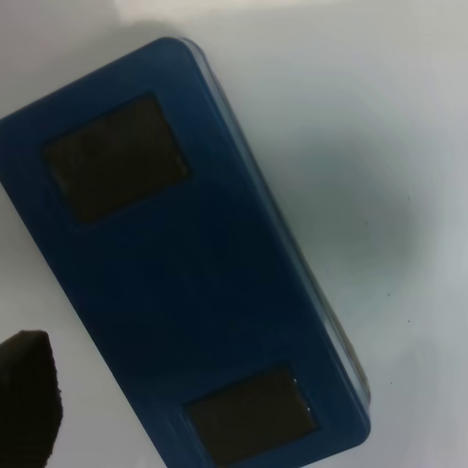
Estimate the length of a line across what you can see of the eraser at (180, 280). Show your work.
True span ≈ 5.7 cm
Opposite edges: (86, 329), (286, 227)
Span in the image = √((286 − 86)² + (329 − 227)²) = 225 px
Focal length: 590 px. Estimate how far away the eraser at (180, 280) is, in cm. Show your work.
Distance from the camera = focal length × true span / span in the image = 590 × 5.7 / 225 = 14.9 cm
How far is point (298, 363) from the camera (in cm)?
14.9
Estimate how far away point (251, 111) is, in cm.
15.9
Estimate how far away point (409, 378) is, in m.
0.171
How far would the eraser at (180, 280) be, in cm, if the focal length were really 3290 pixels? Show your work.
Distance from the camera = focal length × true span / span in the image = 3290 × 5.7 / 225 = 83.3 cm
